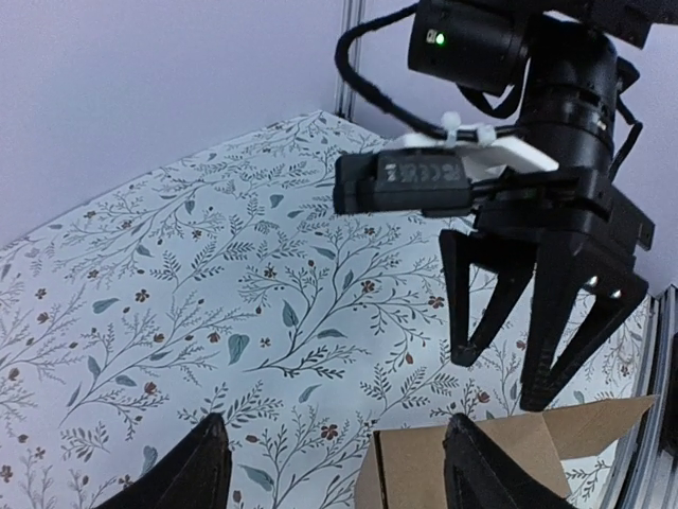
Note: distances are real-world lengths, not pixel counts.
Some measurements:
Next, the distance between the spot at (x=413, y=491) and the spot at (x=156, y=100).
My estimate is 54.7cm.
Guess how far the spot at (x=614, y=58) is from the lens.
It's 14.0cm away.
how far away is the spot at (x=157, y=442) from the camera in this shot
24.0cm.
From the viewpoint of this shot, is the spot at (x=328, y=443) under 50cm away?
yep
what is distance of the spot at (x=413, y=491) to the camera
About 14.9cm.
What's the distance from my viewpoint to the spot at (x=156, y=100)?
I'd estimate 45.5cm.
